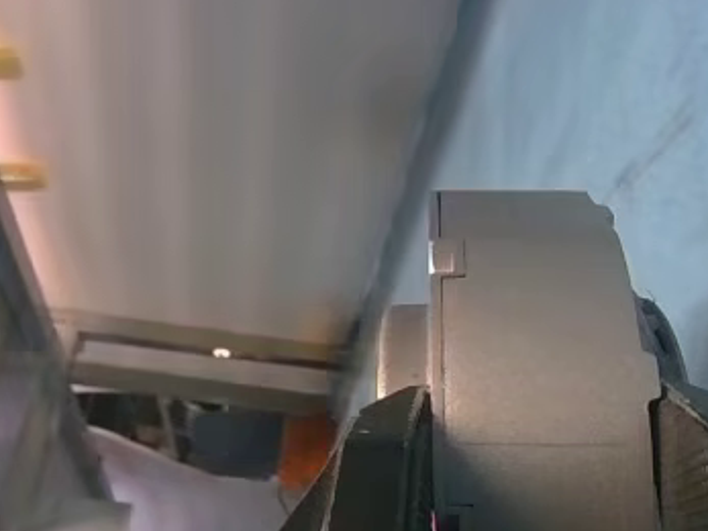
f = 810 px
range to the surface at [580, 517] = 8.4cm
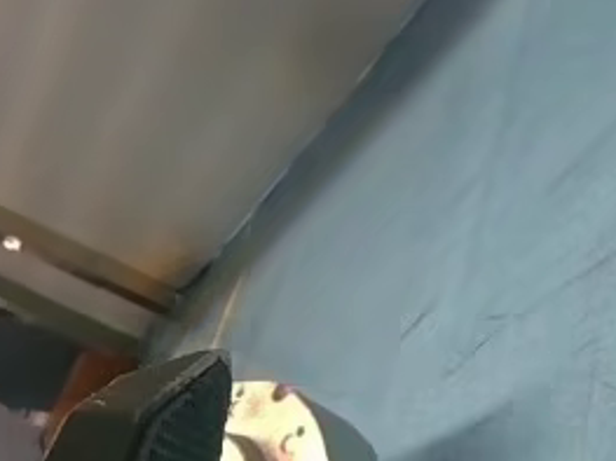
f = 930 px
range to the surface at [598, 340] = 23.4cm
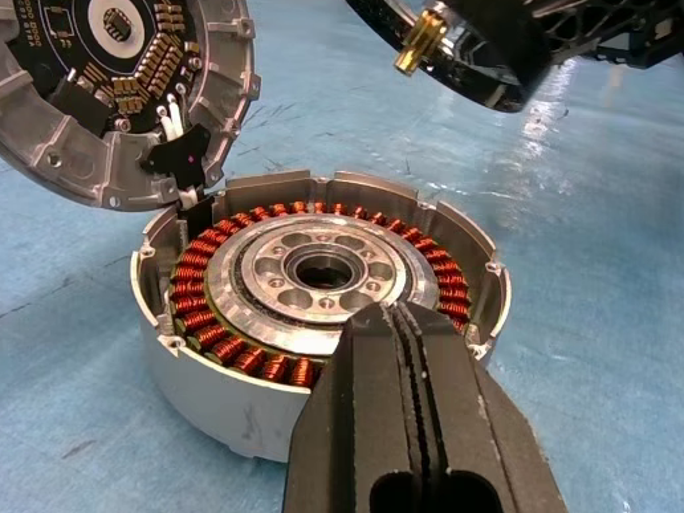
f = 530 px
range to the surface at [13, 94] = 11.1cm
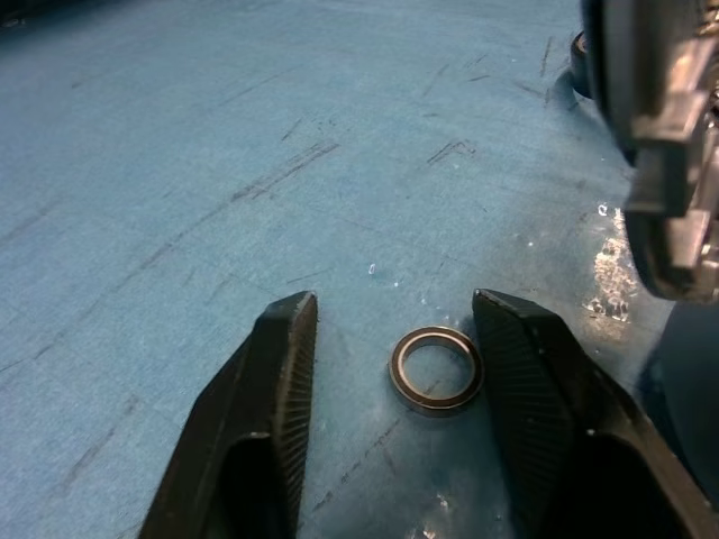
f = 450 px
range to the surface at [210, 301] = 11.8cm
